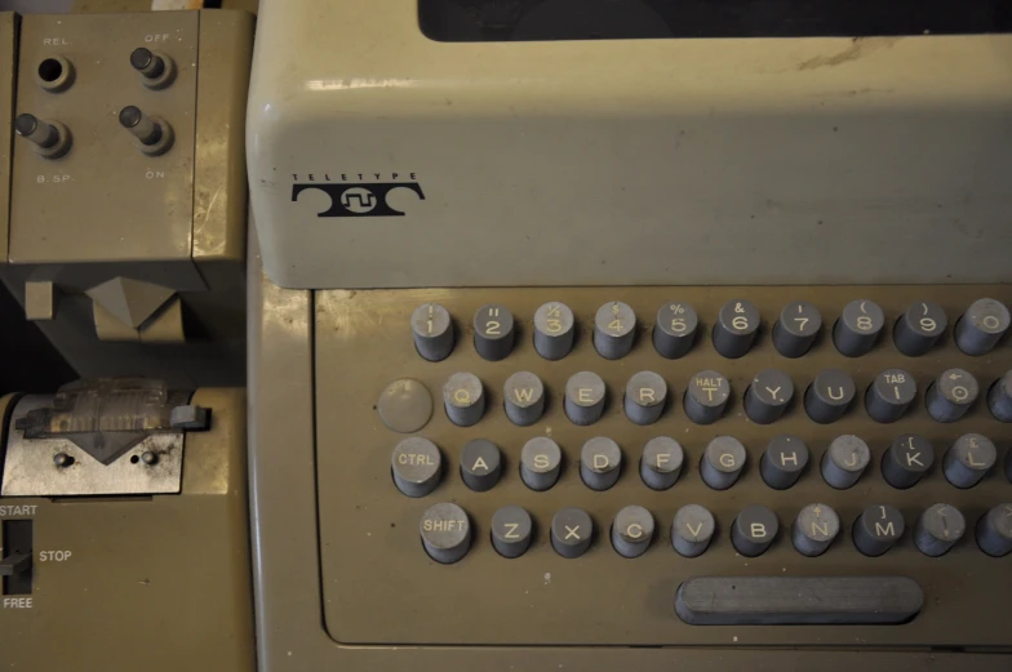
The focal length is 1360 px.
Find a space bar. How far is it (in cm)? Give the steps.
Position in the image: (797, 600)
Opposite edges: (675, 600), (923, 600)
Size in the image = 923 - 675 = 248 px
Physical size: about 7.7 cm
Depth = focal length * physical size / size in the image = 1360 * 7.7 / 248 = 42.2 cm
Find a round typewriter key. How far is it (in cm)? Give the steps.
Position in the image: (445, 533)
Opposite edges: (442, 502), (449, 563)
Size in the image = sqrt((449 - 442)^2 + (563 - 502)^2) = 61 px
Physical size: about 1.9 cm
Depth = focal length * physical size / size in the image = 1360 * 1.9 / 61 = 42.4 cm
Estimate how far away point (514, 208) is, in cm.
42.1
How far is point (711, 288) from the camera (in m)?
0.447
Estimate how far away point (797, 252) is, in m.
0.433
